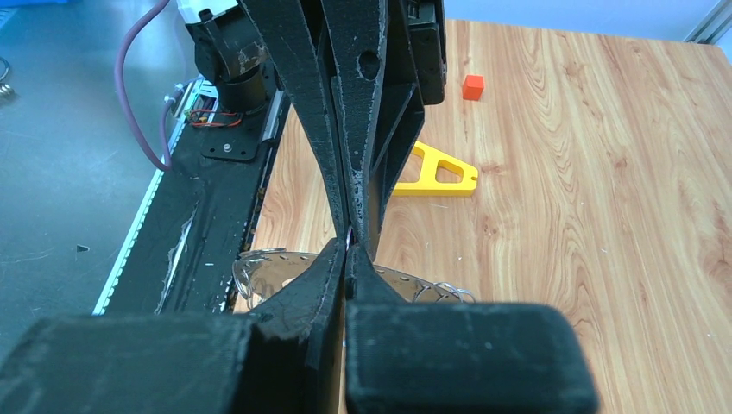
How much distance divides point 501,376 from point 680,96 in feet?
2.467

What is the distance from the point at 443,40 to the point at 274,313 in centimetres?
13.1

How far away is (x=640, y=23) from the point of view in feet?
2.185

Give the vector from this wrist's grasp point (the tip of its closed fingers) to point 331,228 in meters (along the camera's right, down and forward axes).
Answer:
(-0.030, 0.009, 0.285)

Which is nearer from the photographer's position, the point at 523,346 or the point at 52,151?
the point at 523,346

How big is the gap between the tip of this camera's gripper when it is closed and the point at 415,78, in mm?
77

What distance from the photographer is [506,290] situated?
0.405 metres

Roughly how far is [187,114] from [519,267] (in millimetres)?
471

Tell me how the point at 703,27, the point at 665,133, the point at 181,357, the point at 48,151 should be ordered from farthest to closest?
1. the point at 703,27
2. the point at 665,133
3. the point at 48,151
4. the point at 181,357

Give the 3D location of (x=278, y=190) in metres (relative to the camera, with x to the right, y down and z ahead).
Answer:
(-0.104, -0.018, 0.458)

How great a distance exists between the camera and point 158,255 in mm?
405

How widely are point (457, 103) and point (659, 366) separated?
394 millimetres

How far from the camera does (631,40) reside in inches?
25.12

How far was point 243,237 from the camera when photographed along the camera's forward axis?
424mm

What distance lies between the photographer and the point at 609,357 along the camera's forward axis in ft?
1.224

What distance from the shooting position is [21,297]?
1.237 feet

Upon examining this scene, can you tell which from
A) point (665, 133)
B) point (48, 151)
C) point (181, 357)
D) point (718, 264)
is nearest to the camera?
point (181, 357)

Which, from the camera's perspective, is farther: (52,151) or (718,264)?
(52,151)

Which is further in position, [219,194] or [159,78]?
[159,78]

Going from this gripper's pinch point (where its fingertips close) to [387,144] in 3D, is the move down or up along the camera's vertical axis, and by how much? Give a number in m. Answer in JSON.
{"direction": "up", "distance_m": 0.044}

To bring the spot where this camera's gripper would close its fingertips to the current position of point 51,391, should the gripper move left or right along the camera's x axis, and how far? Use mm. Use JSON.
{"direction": "left", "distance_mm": 19}

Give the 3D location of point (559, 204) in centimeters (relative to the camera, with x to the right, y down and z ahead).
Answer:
(24.9, 0.0, 46.4)

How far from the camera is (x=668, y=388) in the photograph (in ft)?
1.184

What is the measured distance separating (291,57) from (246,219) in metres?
0.335

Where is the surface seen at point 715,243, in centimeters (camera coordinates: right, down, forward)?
(42.8, 4.7, 44.4)

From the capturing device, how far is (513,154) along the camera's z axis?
1.641 ft

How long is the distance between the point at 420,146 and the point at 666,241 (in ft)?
1.045
